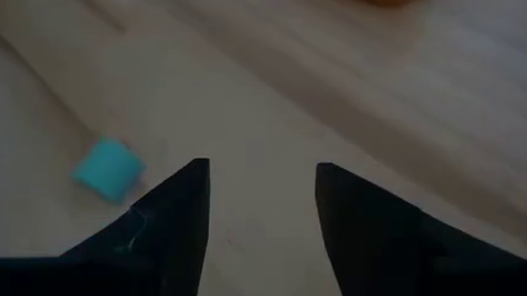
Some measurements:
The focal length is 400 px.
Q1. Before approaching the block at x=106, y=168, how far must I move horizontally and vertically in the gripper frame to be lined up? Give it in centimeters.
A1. left: 8.7cm, down: 6.5cm

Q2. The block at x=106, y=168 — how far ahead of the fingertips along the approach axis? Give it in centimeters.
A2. 12.0cm

